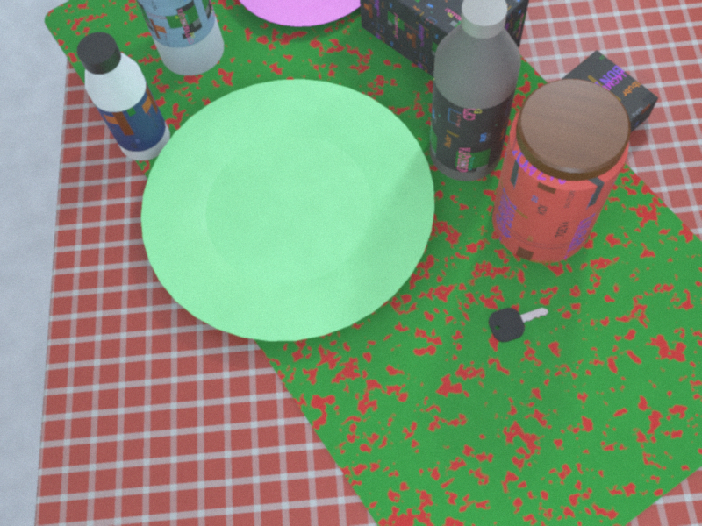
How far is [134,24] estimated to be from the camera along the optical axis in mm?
788

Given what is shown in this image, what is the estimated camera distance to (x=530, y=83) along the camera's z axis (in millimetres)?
736

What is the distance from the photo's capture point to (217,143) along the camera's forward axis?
0.72 meters

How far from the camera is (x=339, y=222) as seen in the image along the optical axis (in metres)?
0.69

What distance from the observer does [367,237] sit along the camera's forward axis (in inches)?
26.72

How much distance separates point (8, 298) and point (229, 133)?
0.85 m

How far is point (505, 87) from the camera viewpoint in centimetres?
58.6

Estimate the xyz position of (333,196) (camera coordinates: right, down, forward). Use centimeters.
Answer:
(-1.5, -5.6, 69.7)

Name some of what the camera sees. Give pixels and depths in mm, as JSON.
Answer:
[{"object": "key", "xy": [512, 323], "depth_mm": 643}, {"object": "jar", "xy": [559, 168], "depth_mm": 534}, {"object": "bottle", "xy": [122, 97], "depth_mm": 645}, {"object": "plate", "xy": [288, 209], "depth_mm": 694}]

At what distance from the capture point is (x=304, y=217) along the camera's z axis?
2.264ft

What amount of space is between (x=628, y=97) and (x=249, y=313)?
0.36 metres

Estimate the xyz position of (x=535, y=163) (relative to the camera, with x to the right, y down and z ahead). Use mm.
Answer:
(122, -66, 544)

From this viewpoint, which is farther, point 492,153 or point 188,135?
point 188,135

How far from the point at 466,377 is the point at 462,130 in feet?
0.62

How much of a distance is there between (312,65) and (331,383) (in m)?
0.30

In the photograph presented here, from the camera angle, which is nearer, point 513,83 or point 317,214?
point 513,83

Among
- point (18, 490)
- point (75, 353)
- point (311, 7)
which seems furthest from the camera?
point (18, 490)

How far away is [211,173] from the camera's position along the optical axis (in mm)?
711
